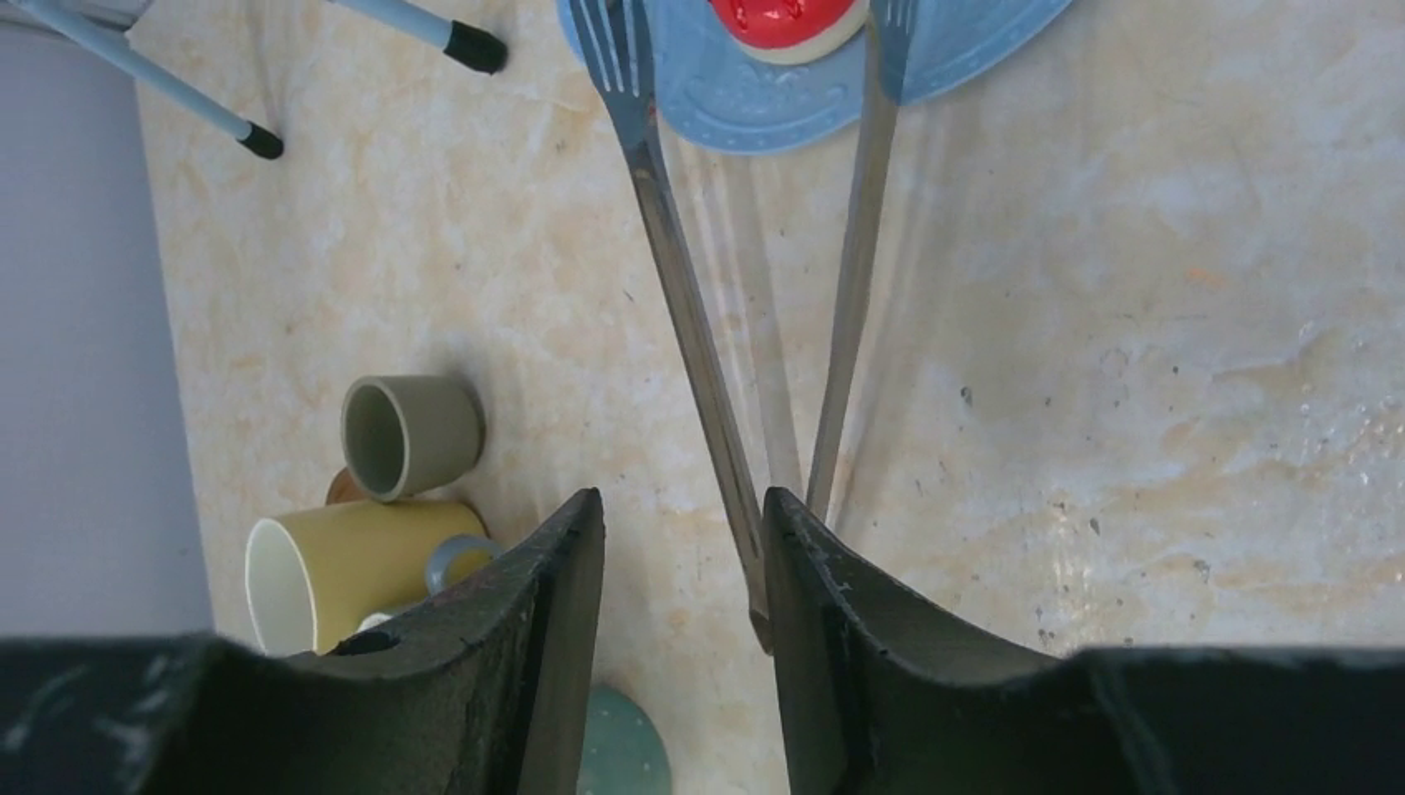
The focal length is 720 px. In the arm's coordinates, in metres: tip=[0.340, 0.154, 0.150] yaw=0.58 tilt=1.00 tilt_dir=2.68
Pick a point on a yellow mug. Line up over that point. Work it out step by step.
Yellow mug: pixel (338, 555)
Where the gripper would land: (918, 445)
Offset right in the image ≈ -0.242 m
Offset up in the image ≈ -0.063 m
Image right, in the arm's axes = (cos(yaw), sin(yaw)) = (cos(0.58), sin(0.58)) = (0.836, 0.548)
Image up, in the arm's axes = (-sin(yaw), cos(yaw)) = (-0.548, 0.836)
Move = offset right * image right + offset up * image up = -0.242 * (0.836, 0.548) + (-0.063) * (-0.548, 0.836) = (-0.168, -0.185) m
New position = tip + move = (0.340, 0.154) + (-0.168, -0.185) = (0.172, -0.031) m
Length of the move = sqrt((-0.168)^2 + (-0.185)^2) = 0.250 m
Lined up before moving (within 0.02 m)? 0.250 >= 0.02, so no
